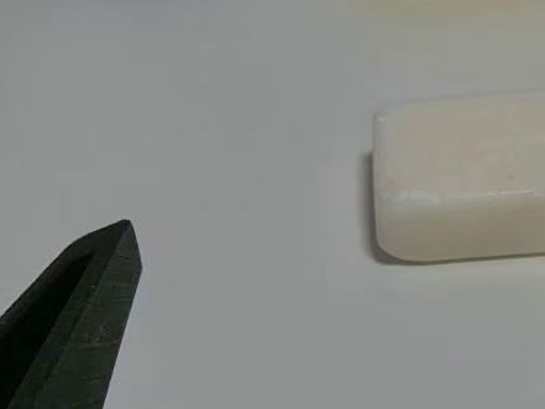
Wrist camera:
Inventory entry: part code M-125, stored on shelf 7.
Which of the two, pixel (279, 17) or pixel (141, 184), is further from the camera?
Pixel (279, 17) sits farther back.

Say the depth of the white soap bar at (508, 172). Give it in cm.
I'd say 26.3 centimeters.

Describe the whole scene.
A pale, rounded bar that looks like soap lies on a plain light grey surface, partly cut off by the right side of the picture. A dark, pointed gripper finger reaches in from the lower left. The surface between them is empty.

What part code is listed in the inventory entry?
M-125

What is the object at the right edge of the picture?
A white bar of soap

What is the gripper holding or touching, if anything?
The gripper isn't visibly holding or touching anything.

